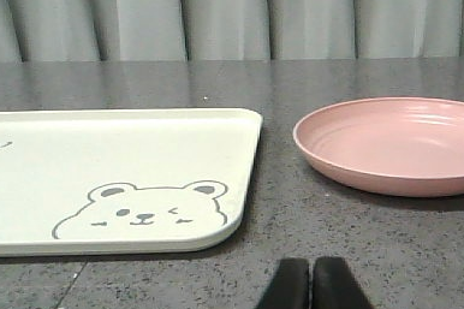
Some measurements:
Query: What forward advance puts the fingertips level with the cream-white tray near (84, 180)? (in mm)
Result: About 337 millimeters
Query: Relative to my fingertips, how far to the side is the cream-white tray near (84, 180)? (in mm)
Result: 176 millimeters to the left
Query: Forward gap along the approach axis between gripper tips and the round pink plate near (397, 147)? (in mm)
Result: About 389 millimeters
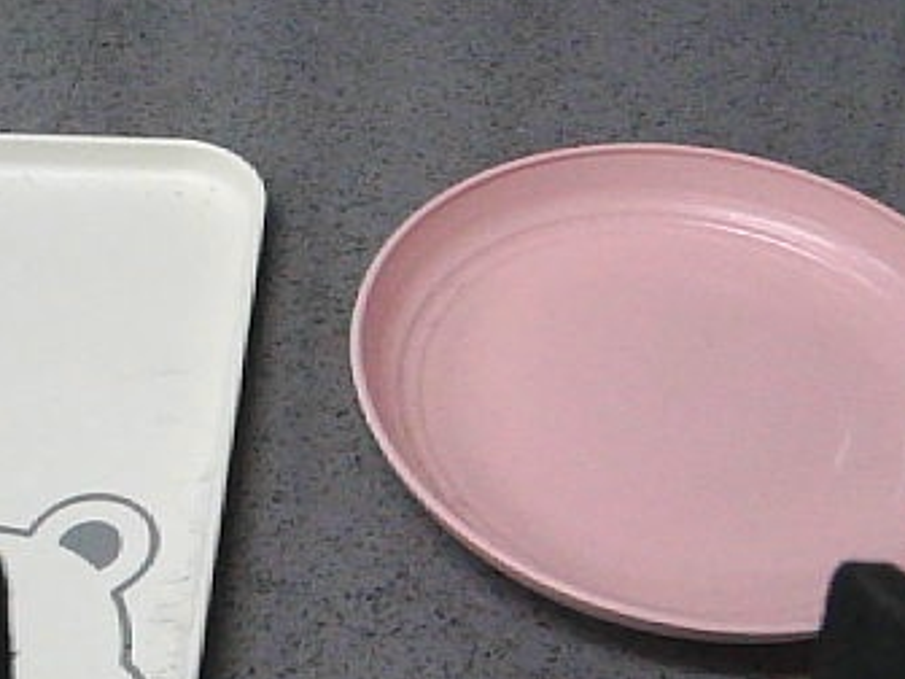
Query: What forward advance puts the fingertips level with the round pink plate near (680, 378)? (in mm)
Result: About 277 millimeters
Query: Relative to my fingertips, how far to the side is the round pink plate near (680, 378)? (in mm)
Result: 82 millimeters to the right
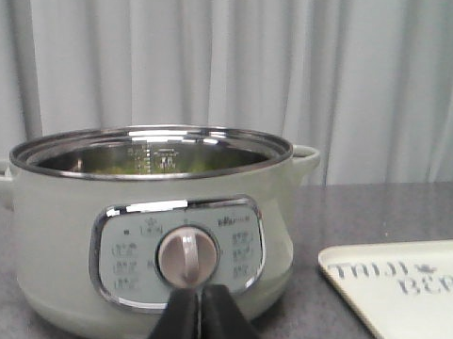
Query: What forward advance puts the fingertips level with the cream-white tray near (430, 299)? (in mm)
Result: About 246 millimeters
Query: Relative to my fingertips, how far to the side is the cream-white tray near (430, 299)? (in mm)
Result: 211 millimeters to the right
